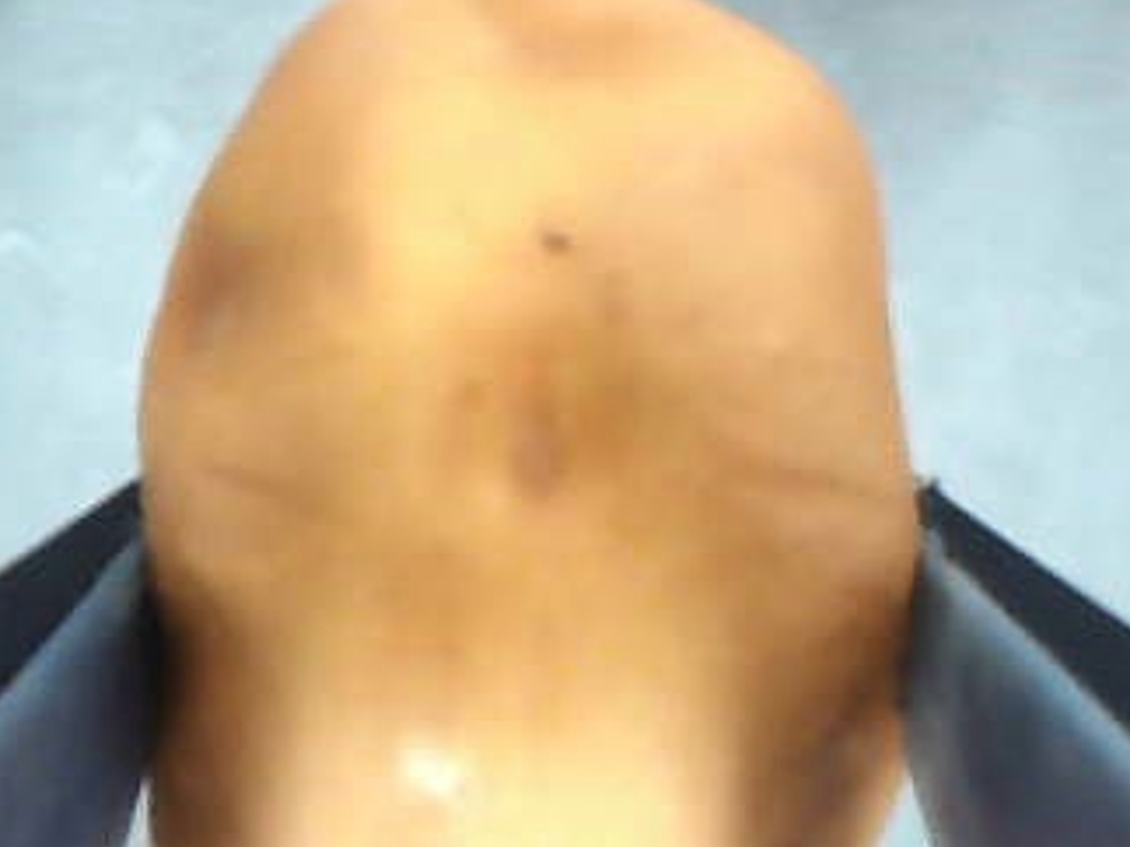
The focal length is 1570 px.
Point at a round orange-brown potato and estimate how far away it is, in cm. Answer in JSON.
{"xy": [533, 516], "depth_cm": 10.0}
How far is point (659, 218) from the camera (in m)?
0.106
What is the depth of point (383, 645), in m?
0.099
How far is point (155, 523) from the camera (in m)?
0.113
